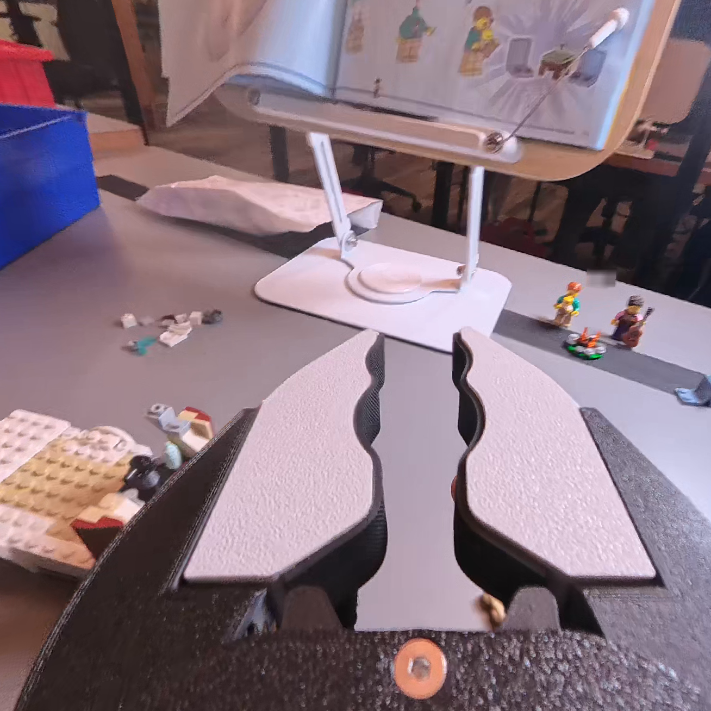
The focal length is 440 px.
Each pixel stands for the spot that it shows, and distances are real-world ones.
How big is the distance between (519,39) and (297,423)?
11.16 inches

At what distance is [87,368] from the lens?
0.340 metres

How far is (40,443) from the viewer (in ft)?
0.832

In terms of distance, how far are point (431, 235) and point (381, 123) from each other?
277 mm

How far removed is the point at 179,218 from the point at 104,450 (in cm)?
40.0

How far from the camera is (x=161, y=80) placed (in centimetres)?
524.2

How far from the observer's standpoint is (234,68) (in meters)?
0.300

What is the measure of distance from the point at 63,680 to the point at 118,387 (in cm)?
29.3

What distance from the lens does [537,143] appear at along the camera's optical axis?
0.270 metres

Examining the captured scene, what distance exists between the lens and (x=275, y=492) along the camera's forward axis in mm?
78

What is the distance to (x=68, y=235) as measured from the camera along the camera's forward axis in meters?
0.527

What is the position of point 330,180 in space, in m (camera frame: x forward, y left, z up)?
(0.424, 0.017, 0.166)

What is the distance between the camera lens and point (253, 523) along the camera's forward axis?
0.240 feet

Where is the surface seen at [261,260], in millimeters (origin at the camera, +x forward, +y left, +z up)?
(488, 93, 102)

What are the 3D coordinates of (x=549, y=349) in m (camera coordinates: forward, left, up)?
(0.360, -0.173, 0.006)

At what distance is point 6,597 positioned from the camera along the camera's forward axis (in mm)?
212
